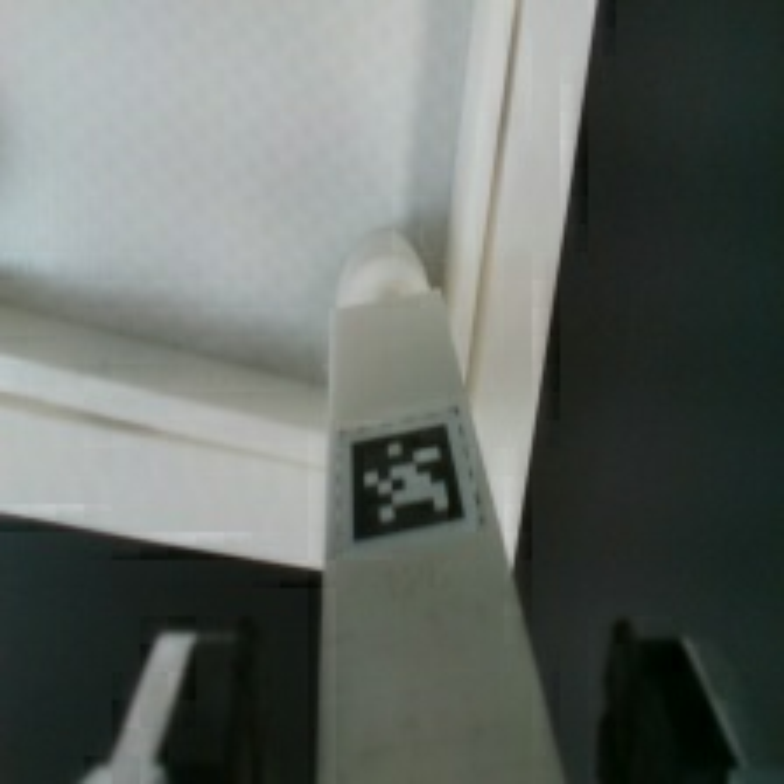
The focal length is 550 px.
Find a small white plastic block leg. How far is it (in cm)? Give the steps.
Position in the image: (386, 264)
Opposite edges: (343, 273), (418, 259)
Size in the image = sqrt((418 - 343)^2 + (273 - 259)^2) = 76 px
Actual size ≈ 2.5 cm
Depth = focal length * actual size / size in the image = 550 * 2.5 / 76 = 18.1 cm
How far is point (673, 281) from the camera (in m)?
0.206
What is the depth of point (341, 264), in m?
0.193
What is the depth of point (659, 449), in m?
0.219
